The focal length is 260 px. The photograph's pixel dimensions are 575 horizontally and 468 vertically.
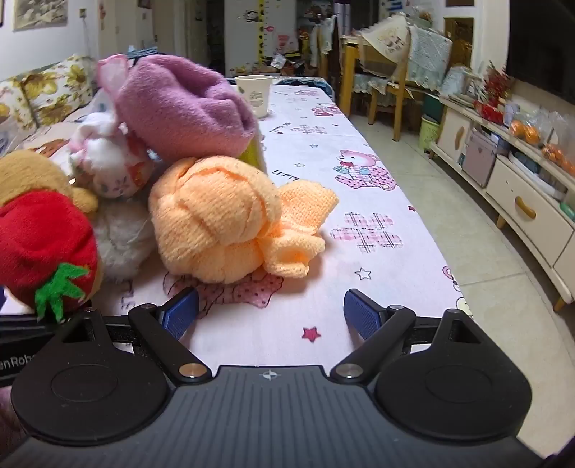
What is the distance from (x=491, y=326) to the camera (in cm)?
52.6

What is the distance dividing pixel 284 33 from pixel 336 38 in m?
1.866

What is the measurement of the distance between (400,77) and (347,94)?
0.467 metres

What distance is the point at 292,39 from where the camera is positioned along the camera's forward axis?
2.923 m

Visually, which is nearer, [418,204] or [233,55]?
[418,204]

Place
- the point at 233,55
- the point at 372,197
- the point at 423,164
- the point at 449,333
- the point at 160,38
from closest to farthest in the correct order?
the point at 449,333
the point at 372,197
the point at 423,164
the point at 160,38
the point at 233,55

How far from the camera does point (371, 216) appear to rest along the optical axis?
0.209 m

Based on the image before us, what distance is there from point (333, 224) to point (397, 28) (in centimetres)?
164.3

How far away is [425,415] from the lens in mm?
37

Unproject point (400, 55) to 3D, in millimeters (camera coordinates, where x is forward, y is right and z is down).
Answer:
(1223, 772, -1051)

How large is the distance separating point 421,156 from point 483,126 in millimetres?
474

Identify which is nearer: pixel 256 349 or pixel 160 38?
pixel 256 349

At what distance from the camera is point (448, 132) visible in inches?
46.36

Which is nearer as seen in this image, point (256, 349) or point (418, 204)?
point (256, 349)

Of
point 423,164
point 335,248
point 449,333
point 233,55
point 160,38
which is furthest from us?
point 233,55

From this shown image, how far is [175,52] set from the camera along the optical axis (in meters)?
2.660

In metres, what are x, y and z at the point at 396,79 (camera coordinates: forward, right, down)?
(1.398, 0.803, -0.973)

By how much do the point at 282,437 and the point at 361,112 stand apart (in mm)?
2320

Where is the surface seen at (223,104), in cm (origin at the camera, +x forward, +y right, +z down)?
(16.1, -3.2, -8.2)

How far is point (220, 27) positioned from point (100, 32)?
7.930 feet

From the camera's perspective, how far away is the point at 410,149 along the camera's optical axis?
55.96 inches

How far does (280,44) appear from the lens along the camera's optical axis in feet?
9.784

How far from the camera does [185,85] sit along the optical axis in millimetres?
159
